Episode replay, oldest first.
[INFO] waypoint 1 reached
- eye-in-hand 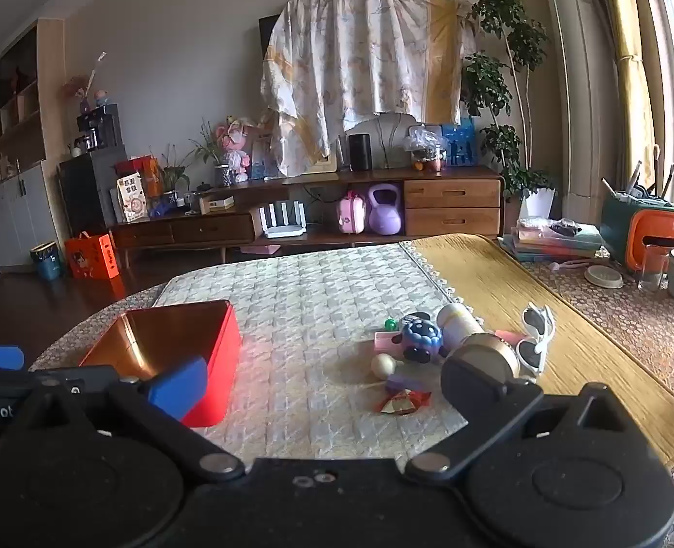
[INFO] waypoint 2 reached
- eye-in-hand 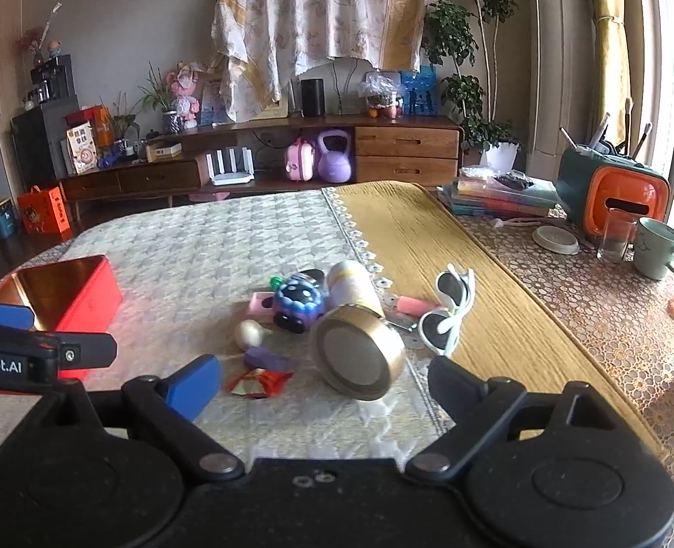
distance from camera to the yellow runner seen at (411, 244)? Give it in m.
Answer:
0.50
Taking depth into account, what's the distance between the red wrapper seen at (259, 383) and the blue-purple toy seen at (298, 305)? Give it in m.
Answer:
0.08
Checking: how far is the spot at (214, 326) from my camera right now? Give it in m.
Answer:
0.36
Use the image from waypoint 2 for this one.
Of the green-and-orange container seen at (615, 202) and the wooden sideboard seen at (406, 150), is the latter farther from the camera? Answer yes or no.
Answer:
Yes
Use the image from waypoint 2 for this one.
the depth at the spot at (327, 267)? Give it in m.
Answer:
0.46
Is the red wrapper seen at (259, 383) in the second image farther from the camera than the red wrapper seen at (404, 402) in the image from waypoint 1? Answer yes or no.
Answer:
No
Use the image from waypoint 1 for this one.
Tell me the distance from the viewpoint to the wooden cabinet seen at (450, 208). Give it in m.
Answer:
1.74
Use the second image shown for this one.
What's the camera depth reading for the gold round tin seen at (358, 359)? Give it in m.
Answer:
0.26
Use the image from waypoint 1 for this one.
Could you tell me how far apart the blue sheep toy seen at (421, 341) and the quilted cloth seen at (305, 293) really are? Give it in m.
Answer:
0.28
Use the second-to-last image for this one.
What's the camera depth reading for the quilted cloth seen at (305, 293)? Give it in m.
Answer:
0.62
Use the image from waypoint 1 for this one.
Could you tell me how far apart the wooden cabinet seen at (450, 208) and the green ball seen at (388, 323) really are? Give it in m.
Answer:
1.41
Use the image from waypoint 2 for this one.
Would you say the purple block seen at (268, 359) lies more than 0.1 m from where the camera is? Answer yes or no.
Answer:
Yes
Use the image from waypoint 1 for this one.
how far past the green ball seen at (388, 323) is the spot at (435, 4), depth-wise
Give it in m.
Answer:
1.05
